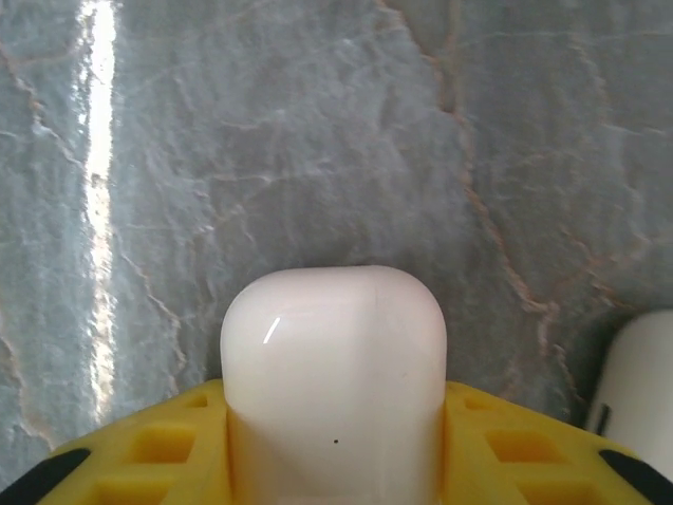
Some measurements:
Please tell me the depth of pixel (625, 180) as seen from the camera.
99 mm

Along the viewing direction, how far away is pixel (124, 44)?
84 mm

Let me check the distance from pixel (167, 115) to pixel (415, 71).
54 mm

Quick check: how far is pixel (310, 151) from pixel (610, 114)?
71 mm

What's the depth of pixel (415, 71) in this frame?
90 mm

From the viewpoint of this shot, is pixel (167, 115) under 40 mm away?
No

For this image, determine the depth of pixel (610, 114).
96 mm

